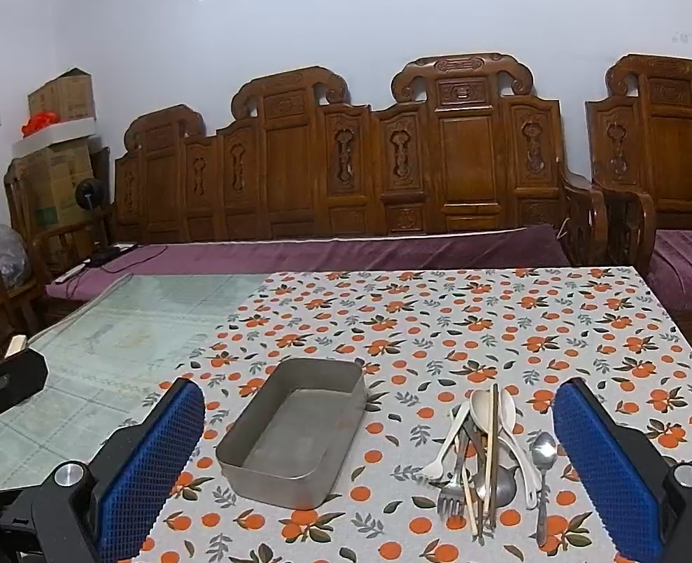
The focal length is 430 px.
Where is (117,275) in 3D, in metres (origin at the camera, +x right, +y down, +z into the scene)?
(-0.934, -0.016, 1.589)

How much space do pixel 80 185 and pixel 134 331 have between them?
52.96 inches

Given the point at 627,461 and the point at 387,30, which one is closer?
the point at 627,461

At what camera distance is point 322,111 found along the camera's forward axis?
161.0 cm

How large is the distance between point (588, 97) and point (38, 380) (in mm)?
1684

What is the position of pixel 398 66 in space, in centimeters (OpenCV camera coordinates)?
(18.9, -81.5, 148.3)

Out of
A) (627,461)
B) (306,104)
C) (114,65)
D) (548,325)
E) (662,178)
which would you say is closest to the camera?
(627,461)

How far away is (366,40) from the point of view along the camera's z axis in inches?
58.29

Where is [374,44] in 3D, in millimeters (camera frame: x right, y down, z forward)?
(98, -908, 1478)

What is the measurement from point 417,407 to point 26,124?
2.406m

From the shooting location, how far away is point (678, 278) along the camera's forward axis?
84.6cm

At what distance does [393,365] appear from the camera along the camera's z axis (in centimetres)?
63.3

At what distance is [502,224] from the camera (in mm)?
1451

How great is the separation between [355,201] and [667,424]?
1.363 meters

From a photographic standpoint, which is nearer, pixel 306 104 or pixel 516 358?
pixel 516 358

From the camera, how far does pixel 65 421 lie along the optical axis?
0.586m

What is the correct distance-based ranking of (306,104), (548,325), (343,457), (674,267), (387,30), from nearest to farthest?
(343,457), (548,325), (674,267), (387,30), (306,104)

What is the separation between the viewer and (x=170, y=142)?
1874 millimetres

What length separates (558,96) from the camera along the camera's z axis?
4.366ft

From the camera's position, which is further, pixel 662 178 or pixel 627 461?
pixel 662 178

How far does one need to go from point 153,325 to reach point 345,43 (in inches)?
49.99

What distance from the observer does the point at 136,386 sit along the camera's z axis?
673 millimetres

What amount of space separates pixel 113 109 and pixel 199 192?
2.683 ft
